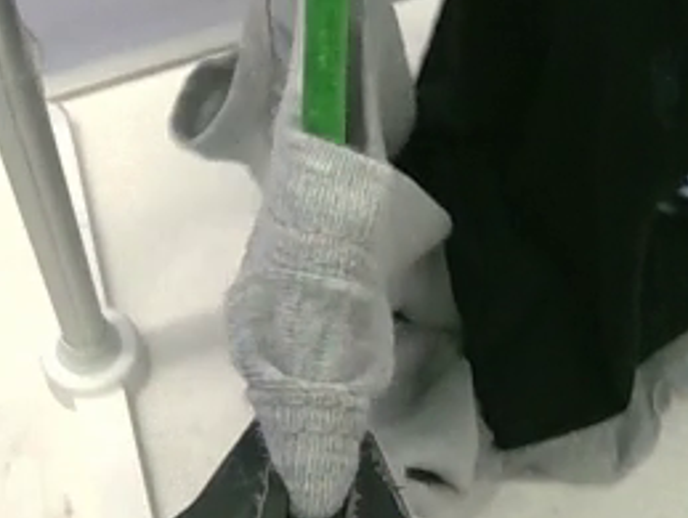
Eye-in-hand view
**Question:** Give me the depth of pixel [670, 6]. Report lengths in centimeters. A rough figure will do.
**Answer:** About 38 cm.

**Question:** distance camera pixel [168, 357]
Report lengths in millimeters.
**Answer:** About 615 mm from the camera.

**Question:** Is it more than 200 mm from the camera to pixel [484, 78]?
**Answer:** yes

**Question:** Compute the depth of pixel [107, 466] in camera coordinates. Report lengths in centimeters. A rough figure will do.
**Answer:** The camera is 56 cm from pixel [107, 466].

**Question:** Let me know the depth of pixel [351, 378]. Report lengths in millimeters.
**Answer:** Close to 118 mm.

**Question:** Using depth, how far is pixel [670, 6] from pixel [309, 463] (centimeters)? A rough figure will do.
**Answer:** 31 cm

